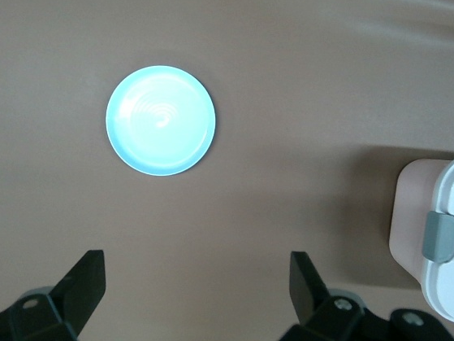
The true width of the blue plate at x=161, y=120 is 18.4 cm.
